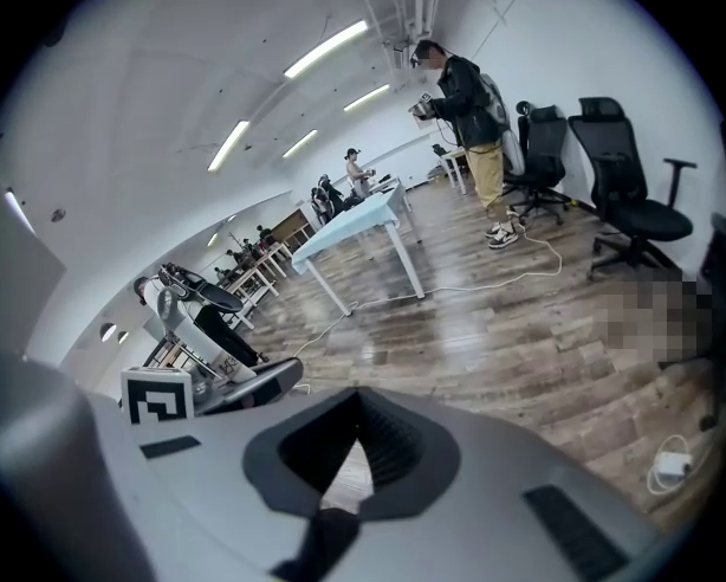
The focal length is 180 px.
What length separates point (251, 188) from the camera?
4.208 metres

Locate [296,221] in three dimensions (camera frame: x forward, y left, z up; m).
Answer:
(5.966, 2.381, 2.497)

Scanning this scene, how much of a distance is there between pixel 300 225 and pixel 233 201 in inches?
102.19

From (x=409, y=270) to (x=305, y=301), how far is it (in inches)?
69.11

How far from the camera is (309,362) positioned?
4.710 ft

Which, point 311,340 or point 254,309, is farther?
point 254,309

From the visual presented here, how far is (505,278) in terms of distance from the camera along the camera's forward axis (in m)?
1.080

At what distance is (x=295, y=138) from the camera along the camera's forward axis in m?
4.215

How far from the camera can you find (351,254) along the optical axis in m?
3.136

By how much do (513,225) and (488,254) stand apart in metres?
0.597

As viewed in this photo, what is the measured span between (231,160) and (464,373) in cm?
610.5

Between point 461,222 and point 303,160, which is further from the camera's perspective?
point 303,160

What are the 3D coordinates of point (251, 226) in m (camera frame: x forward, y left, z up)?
(5.407, 3.848, 2.264)

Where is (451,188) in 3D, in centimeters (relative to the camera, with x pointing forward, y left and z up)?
(361.4, -204.0, 238.4)

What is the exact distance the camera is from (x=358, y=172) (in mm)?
3133

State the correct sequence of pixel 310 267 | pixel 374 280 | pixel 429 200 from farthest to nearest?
1. pixel 429 200
2. pixel 374 280
3. pixel 310 267

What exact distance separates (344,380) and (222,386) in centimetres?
108.7

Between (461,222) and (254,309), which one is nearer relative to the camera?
(461,222)

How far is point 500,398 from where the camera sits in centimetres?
59.7

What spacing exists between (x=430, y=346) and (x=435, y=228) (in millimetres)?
1829

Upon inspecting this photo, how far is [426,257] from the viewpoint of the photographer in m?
1.828

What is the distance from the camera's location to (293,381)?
0.186 meters

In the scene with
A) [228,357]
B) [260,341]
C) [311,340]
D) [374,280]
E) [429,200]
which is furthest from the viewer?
[429,200]
